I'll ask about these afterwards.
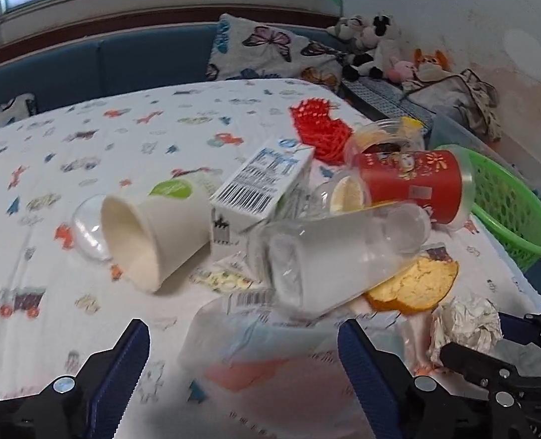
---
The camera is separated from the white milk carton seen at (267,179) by 8.4 inches.
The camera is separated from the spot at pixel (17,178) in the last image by 11.7 inches.
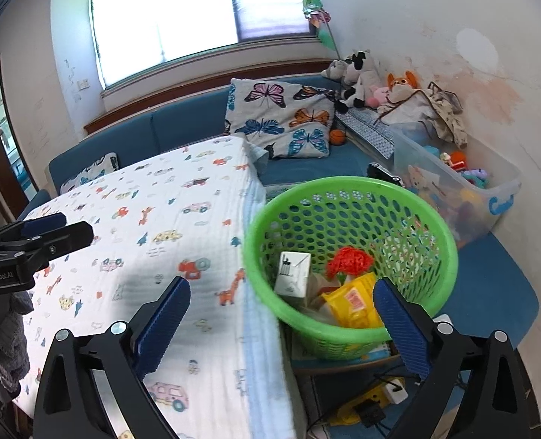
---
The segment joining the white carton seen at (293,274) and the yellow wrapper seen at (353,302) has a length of 3.5 inches.
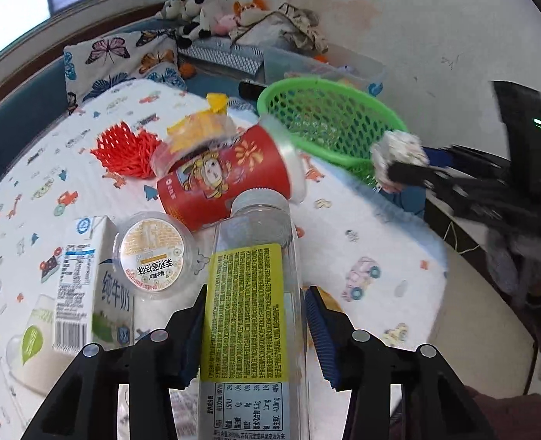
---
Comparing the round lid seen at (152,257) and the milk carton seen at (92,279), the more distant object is the round lid.
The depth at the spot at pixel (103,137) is 7.8 inches.
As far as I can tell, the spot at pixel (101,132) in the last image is 12.1 inches from the camera.
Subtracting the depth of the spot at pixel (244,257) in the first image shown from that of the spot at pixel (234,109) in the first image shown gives 10.2 inches.
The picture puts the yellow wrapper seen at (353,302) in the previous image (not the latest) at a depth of 11.0 inches.
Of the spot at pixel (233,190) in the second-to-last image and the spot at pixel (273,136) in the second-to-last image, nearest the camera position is the spot at pixel (233,190) in the second-to-last image.
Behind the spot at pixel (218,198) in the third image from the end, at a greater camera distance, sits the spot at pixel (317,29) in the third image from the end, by 44.5 inches.
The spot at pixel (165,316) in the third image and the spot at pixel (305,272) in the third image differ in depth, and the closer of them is the spot at pixel (165,316) in the third image.
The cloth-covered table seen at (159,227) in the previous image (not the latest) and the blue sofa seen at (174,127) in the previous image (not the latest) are 43.2 inches apart.
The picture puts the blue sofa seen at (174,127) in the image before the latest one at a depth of 47.5 inches.
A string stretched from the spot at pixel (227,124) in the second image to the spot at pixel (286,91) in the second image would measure 14.4 inches.
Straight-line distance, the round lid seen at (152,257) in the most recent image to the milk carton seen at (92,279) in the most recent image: 2.2 inches.
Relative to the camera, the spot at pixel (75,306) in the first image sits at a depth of 7.4 inches.
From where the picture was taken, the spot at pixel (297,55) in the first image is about 46.5 inches away.
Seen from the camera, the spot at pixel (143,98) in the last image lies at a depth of 14.2 inches.
